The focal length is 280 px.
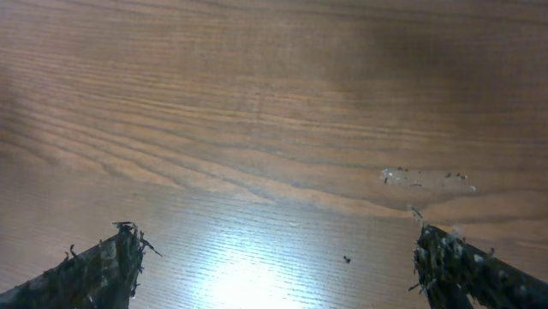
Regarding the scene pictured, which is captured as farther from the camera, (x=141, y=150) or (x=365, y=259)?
(x=141, y=150)

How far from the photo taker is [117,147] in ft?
1.053

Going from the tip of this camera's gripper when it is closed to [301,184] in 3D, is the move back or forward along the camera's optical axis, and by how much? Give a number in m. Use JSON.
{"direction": "forward", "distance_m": 0.185}

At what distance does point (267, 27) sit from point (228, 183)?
168 millimetres

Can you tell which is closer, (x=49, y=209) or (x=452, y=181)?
(x=452, y=181)

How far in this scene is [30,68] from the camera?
1.139 feet

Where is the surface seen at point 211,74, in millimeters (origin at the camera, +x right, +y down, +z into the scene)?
(-64, -85, 301)

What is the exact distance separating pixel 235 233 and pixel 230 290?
0.061 m

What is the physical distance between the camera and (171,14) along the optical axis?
0.311 m

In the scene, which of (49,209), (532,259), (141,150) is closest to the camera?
(532,259)

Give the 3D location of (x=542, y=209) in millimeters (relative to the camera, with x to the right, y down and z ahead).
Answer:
(235, 49, 239)

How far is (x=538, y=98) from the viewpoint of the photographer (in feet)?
0.793

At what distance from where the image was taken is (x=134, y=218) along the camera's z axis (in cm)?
31.5

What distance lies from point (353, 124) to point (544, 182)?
0.169 m

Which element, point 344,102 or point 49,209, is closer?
point 344,102

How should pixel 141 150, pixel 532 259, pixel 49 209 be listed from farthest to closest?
pixel 49 209, pixel 141 150, pixel 532 259

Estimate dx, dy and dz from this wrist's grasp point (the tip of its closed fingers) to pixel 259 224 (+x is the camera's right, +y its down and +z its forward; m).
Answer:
(-0.012, 0.039, 0.192)

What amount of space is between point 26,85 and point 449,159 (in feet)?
1.616

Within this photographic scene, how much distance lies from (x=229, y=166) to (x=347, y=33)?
0.588ft

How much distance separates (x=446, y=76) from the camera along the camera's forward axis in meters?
0.256

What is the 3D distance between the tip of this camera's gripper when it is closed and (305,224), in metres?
0.190

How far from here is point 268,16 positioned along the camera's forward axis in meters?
0.290

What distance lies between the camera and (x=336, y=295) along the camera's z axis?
0.271 metres

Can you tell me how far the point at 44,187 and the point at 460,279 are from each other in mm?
425

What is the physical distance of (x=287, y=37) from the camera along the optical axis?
286 mm

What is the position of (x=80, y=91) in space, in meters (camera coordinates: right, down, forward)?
(-0.231, -0.074, 0.333)

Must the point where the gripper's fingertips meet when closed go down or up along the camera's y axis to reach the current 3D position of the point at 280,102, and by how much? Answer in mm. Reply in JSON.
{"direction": "up", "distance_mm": 87}
